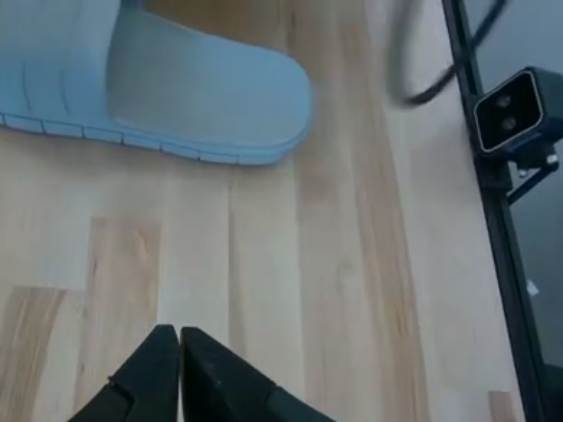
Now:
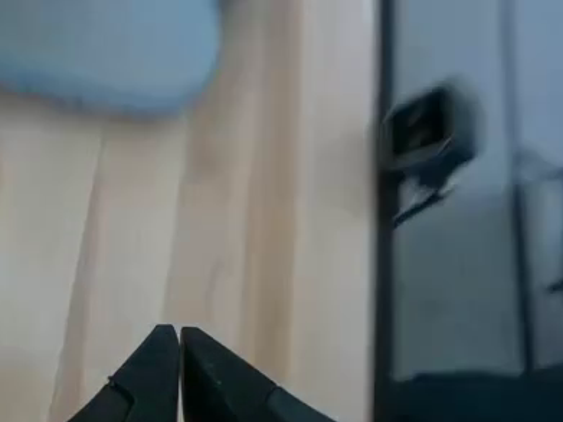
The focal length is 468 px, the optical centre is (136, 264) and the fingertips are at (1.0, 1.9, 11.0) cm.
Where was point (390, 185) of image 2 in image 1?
[489, 170]
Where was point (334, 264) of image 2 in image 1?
[451, 249]
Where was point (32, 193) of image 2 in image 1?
[185, 235]
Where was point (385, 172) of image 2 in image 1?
[480, 158]
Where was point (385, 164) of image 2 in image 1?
[480, 150]
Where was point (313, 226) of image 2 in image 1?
[421, 220]
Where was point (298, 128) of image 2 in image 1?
[390, 140]
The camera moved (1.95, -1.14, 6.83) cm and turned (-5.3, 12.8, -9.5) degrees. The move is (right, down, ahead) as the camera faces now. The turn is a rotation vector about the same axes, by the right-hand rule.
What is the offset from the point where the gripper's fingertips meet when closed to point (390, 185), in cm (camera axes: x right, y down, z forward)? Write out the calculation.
In image 1: (489, 170)
Lens distortion: small, but the parallax is too slight for a reliable depth
Depth by eye: about 30.7 cm
Right of the camera: about 16.9 cm
Down from the camera: about -5.3 cm
Offset = (right, down, depth) - fingertips = (16.9, -5.3, 30.7) - (1.0, 1.9, 11.0) = (15.9, -7.2, 19.7) cm
Would closing now pinch that exact spot? no
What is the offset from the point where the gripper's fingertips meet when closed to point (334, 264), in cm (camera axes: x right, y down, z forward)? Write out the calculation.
In image 1: (451, 249)
Lens distortion: small, but the parallax is too slight for a reliable depth
Depth by eye: about 29.0 cm
Right of the camera = (x - centre x) * depth / focal length = (334 - 136) * 29.0 / 468 = 12.3 cm
Down from the camera = (y - centre y) * depth / focal length = (264 - 264) * 29.0 / 468 = 0.0 cm
Offset = (right, down, depth) - fingertips = (12.3, 0.0, 29.0) - (1.0, 1.9, 11.0) = (11.3, -1.9, 18.0) cm
Would closing now pinch that exact spot? no
